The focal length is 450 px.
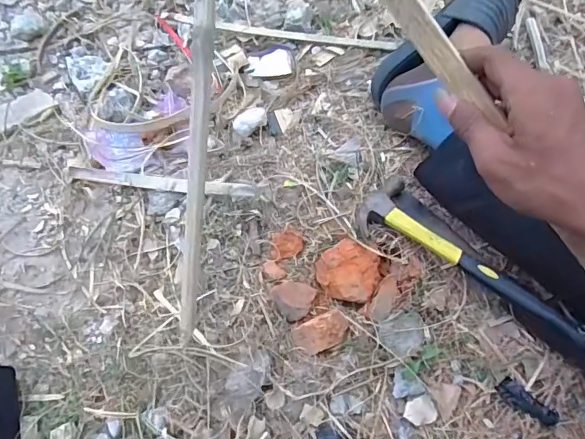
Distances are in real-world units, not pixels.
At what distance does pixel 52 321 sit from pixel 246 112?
0.363 metres

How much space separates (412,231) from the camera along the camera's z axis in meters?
0.514

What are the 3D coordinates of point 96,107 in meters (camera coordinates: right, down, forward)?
(-0.288, -0.164, 0.661)

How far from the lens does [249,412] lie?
18.51 inches

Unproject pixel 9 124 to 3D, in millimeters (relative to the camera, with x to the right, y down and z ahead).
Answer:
(-413, -138, 657)

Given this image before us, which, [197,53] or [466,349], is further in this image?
[466,349]

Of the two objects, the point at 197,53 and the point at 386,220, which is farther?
the point at 386,220

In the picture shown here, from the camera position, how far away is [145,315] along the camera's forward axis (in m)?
0.529

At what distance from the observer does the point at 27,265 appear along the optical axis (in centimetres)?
57.1

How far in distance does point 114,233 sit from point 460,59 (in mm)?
463

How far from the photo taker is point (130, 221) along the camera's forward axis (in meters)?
0.590

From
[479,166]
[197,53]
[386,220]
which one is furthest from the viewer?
[386,220]

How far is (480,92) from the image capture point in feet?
0.978

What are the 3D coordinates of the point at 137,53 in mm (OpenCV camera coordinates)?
(-243, -260, 705)

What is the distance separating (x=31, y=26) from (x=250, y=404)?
0.689 metres

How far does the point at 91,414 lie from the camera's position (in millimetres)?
473

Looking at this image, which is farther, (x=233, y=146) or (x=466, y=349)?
(x=233, y=146)

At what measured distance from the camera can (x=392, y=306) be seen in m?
0.494

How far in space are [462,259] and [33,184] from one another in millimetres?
569

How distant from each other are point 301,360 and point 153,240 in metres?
0.241

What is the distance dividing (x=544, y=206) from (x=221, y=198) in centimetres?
40.4

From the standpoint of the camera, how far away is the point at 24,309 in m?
0.541

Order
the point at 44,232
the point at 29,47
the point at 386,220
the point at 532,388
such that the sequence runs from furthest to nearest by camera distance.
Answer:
the point at 29,47 → the point at 44,232 → the point at 386,220 → the point at 532,388
